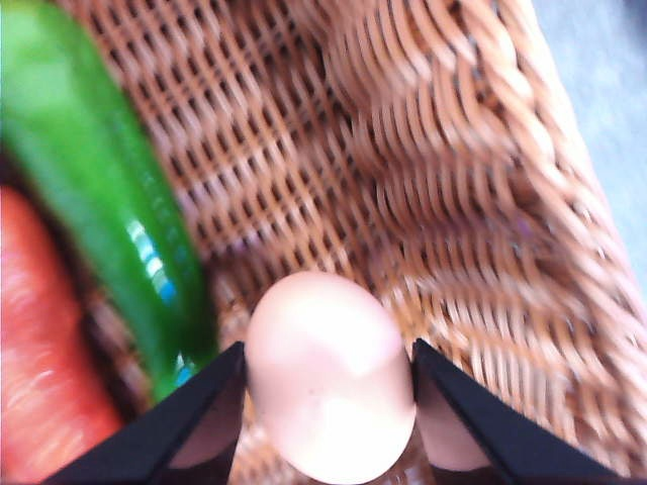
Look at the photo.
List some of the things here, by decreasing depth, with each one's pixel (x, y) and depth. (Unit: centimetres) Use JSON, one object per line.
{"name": "red pepper", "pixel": [56, 406], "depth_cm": 12.3}
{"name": "brown wicker basket", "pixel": [431, 156], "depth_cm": 12.0}
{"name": "green pepper", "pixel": [77, 139], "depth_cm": 10.8}

